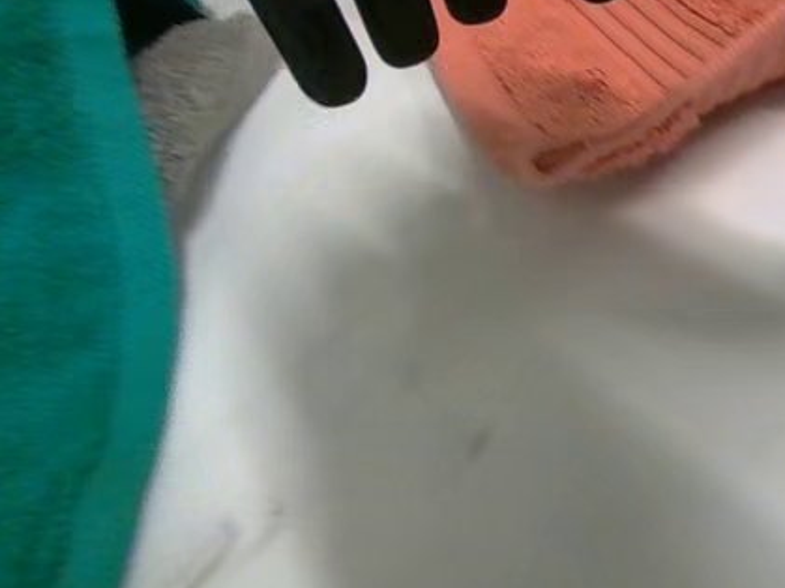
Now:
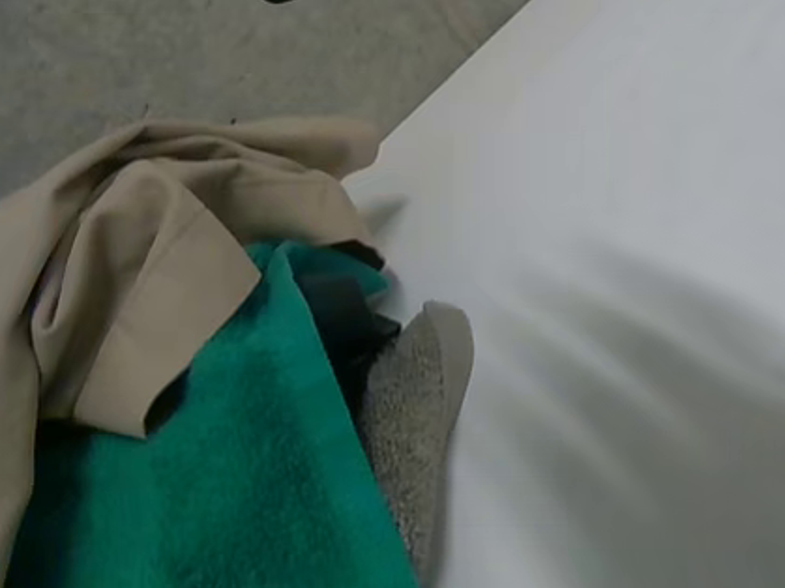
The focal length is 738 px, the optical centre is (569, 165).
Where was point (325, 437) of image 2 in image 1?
[80, 28]
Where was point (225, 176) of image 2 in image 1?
out of view
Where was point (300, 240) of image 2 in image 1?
out of view
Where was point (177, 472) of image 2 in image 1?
out of view
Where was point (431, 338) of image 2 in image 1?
[237, 28]
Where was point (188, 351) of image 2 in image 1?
out of view
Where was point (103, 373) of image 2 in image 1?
out of view
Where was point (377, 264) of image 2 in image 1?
out of view
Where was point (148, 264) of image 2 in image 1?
out of view
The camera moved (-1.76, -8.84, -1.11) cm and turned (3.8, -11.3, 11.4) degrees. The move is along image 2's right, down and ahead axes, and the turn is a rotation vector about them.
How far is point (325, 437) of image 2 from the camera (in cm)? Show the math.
Match in image 1: (80, 28)
Lens distortion: small
Corrected for the turn = (80, 28) rotated by (-3.8, 11.3, -11.4) degrees = (258, 164)
Shift in y = 164 - 437 = -273 px
Pixels from centre = 164 - 165 = -1 px
Depth = (focal length * move down - pixels from centre * move ahead) / shift = (738 * (-8.84) - (-1) * (-1.11)) / (-273) = (-6523.92 - 1.11) / (-273) = -6525.03 / (-273) = 23.9 cm
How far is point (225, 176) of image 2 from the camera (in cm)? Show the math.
Match in image 1: out of view, so can't triangulate
Estimated depth ≈ 31.4 cm
